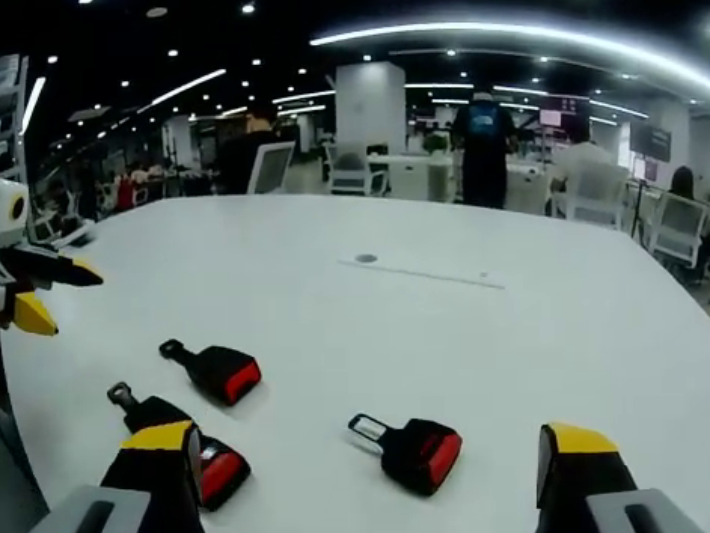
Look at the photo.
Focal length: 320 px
Is it more than 60 cm from the camera to the spot at (216, 338)? No.
Estimate the real-world distance between the spot at (510, 133) and the spot at (156, 404). Measure in centimetres. Leave out the unit. 314.1
Compute the depth of the spot at (510, 133) in camera coordinates. Measure in centimetres. Leave out the unit. 254.0
Estimate the true distance between the spot at (342, 197) and the spot at (543, 532). Measure in centimetres. Leave out the unit. 123.9
What's the range from the camera to the spot at (579, 244)? Measure in centimetres. Leave out the unit. 68.2
Is the spot at (156, 404) more in the foreground than the spot at (342, 197)? Yes.
Which is the more distant of the spot at (612, 271) and the spot at (543, 532)? spot at (612, 271)
